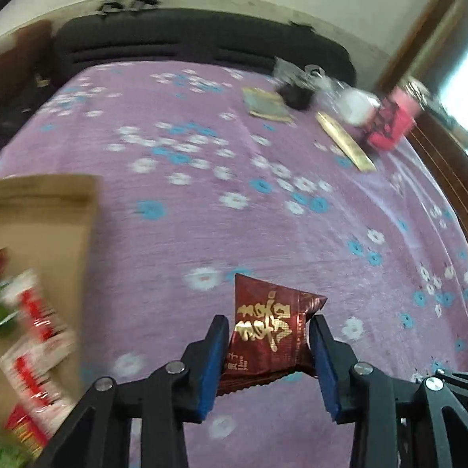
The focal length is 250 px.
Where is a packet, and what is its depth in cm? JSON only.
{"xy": [268, 348], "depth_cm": 9.9}
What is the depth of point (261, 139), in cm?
32.2
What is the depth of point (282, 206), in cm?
26.8
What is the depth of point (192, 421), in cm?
6.1
